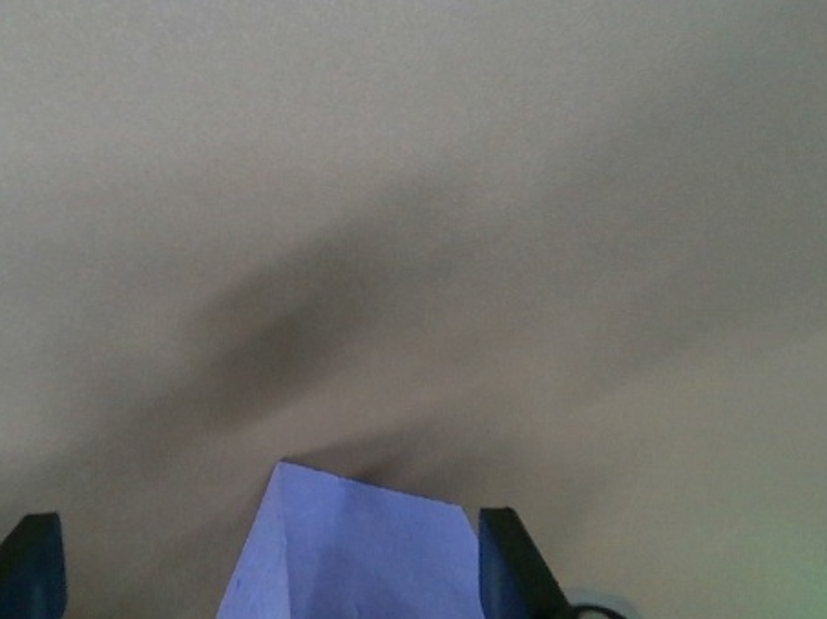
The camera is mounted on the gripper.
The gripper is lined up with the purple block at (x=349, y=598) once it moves 0.018 m to the right and 0.018 m down.
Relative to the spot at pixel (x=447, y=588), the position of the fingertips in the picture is higher.
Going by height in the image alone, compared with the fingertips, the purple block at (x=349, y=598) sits lower.
